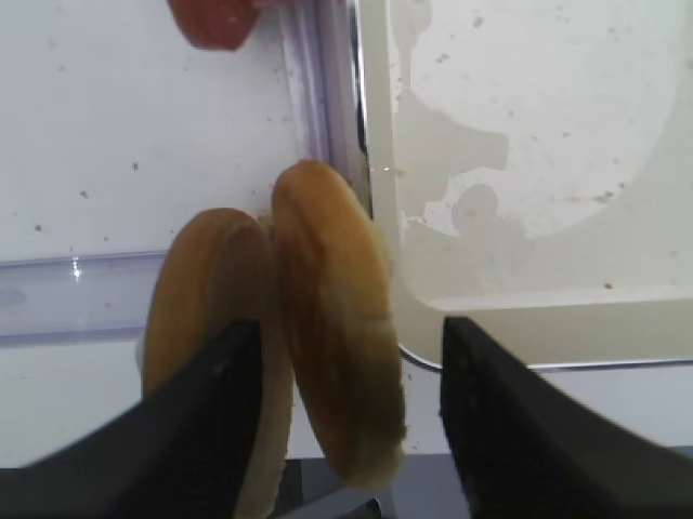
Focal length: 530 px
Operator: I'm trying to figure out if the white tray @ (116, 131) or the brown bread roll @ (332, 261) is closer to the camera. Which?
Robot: The brown bread roll.
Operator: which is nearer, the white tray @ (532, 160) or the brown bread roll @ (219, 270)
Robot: The brown bread roll.
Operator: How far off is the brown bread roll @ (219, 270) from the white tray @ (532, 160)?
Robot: 11.0 cm.
